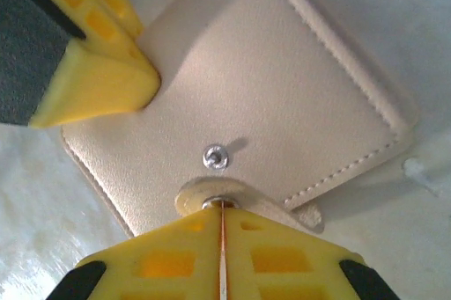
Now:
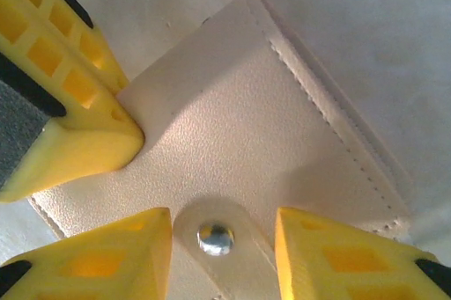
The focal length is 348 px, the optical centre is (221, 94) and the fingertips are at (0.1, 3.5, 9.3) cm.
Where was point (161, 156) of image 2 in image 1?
[176, 95]
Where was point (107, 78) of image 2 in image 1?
[127, 26]
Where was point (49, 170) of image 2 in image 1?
[76, 96]
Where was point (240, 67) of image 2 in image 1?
out of view
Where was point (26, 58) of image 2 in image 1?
out of view
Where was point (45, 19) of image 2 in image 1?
out of view
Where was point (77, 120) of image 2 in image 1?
[96, 46]
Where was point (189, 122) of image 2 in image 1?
[198, 58]
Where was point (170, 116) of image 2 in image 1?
[181, 54]
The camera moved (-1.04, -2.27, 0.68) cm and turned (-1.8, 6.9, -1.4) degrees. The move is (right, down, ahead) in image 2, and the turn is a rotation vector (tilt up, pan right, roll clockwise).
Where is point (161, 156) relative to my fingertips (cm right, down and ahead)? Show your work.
Same point in image 1: (176, 95)
Lens distortion: small
Without the rotation = (176, 95) rotated by (1.8, -6.9, 1.4) degrees = (133, 82)
Disparity in y = 82 - 156 = -74 px
Pixels from centre = 82 - 94 = -12 px
Depth = (focal length × move down - pixels from centre × move ahead) / disparity = (348 × (-2.27) - (-12) × 0.68) / (-74) = (-789.96 - (-8.16)) / (-74) = -781.8 / (-74) = 10.6 cm
Right of the camera = (x - centre x) × depth / focal length = (161 - 221) × 10.6 / 348 = -1.8 cm
Down from the camera = (y - centre y) × depth / focal length = (156 - 94) × 10.6 / 348 = 1.9 cm
Offset = (right, down, depth) - fingertips = (-1.8, 1.9, 10.6) - (0.1, 3.5, 9.3) = (-1.9, -1.6, 1.3) cm
If I closed now, would that point be between the fingertips? no
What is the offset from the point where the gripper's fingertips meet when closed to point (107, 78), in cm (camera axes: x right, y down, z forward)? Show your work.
Same point in image 1: (127, 26)
Lens distortion: small
Without the rotation = (127, 26) rotated by (1.8, -6.9, 1.4) degrees = (81, 9)
Disparity in y = 9 - 78 = -69 px
Pixels from centre = 9 - 94 = -85 px
Depth = (focal length × move down - pixels from centre × move ahead) / disparity = (348 × (-2.27) - (-85) × 0.68) / (-69) = (-789.96 - (-57.8)) / (-69) = -732.16 / (-69) = 10.6 cm
Right of the camera = (x - centre x) × depth / focal length = (107 - 221) × 10.6 / 348 = -3.5 cm
Down from the camera = (y - centre y) × depth / focal length = (78 - 94) × 10.6 / 348 = -0.5 cm
Offset = (right, down, depth) - fingertips = (-3.5, -0.5, 10.6) - (0.1, 3.5, 9.3) = (-3.6, -4.0, 1.3) cm
If I closed now, would that point be between the fingertips? no
